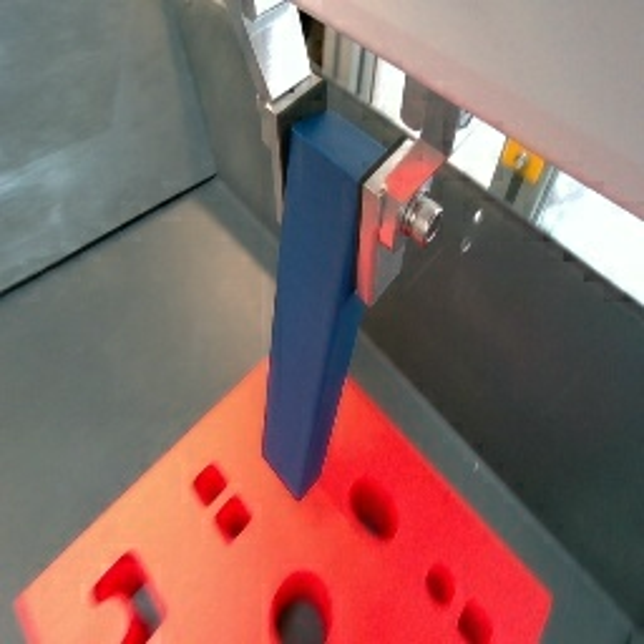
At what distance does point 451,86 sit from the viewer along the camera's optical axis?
72 mm

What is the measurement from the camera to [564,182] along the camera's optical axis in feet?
1.074

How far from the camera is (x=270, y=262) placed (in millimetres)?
449

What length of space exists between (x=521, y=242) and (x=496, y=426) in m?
0.118

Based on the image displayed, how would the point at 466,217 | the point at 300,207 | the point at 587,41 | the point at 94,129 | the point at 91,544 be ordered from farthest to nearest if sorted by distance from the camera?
the point at 94,129 → the point at 466,217 → the point at 91,544 → the point at 300,207 → the point at 587,41

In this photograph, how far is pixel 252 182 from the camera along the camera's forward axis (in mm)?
471

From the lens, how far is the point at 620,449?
0.268 m

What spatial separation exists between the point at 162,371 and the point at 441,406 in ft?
0.856

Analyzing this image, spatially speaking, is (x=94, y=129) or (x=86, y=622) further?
(x=94, y=129)

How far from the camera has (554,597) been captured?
29.2 centimetres

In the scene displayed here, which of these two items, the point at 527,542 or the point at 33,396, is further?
the point at 33,396

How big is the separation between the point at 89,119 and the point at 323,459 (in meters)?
0.416

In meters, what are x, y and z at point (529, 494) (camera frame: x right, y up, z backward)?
(0.176, -0.106, -0.320)

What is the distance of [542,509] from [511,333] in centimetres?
11.3

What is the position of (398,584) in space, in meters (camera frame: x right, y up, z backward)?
(0.052, -0.123, -0.243)

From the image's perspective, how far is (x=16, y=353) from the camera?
1.205 ft

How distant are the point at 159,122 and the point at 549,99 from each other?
0.505 m

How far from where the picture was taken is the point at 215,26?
445mm

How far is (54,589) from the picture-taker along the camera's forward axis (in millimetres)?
229

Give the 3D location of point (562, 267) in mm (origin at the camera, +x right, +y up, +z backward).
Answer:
(171, 28, -268)

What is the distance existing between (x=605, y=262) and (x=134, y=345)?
1.393 ft

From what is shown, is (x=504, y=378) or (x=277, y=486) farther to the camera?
(x=504, y=378)

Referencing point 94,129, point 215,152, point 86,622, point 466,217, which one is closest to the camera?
point 86,622
